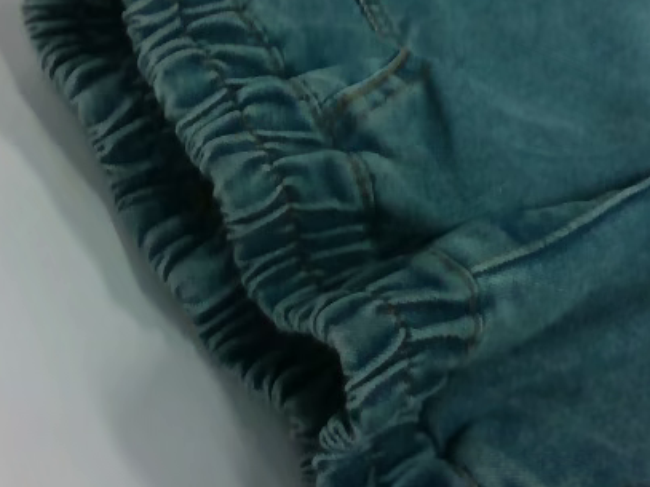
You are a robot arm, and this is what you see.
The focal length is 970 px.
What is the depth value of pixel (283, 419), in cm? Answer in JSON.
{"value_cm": 25.4}
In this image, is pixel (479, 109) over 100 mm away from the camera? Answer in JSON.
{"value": true}
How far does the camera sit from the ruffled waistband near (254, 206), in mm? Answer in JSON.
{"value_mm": 249}
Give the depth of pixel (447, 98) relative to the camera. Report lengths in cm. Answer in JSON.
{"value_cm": 30.8}
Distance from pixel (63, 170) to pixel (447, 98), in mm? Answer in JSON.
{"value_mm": 122}
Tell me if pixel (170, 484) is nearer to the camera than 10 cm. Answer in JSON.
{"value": false}
